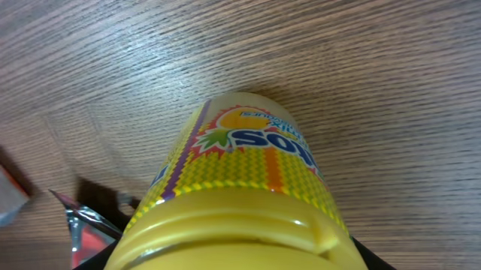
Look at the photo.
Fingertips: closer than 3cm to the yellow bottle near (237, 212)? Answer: Nope.
